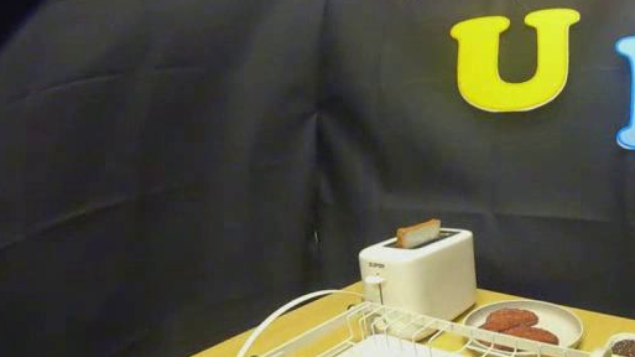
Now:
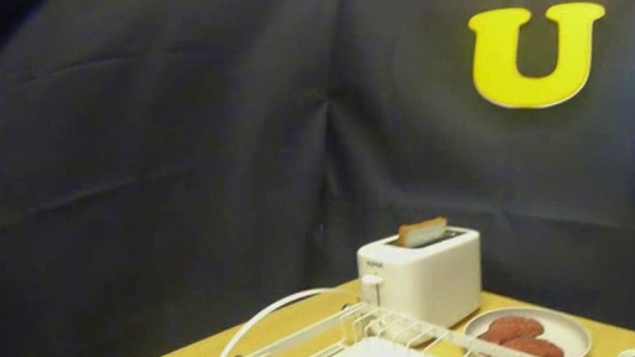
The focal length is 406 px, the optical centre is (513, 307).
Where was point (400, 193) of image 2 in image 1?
[392, 198]
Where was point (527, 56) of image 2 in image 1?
[508, 62]
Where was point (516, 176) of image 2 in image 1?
[503, 177]
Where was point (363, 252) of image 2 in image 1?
[364, 254]
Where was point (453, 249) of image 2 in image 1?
[448, 248]
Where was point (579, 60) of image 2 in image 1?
[558, 63]
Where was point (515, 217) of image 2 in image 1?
[503, 216]
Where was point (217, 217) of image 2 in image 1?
[216, 228]
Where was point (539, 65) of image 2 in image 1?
[519, 70]
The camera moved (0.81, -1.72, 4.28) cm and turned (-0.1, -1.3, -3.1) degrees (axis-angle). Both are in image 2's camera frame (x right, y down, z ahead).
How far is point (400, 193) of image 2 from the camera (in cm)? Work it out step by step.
Match in image 1: (392, 198)
Lens distortion: too large to triangulate
Estimated depth ≈ 92.9 cm
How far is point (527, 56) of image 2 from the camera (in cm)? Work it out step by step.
Match in image 1: (508, 62)
Lens distortion: too large to triangulate
Estimated depth ≈ 69.7 cm
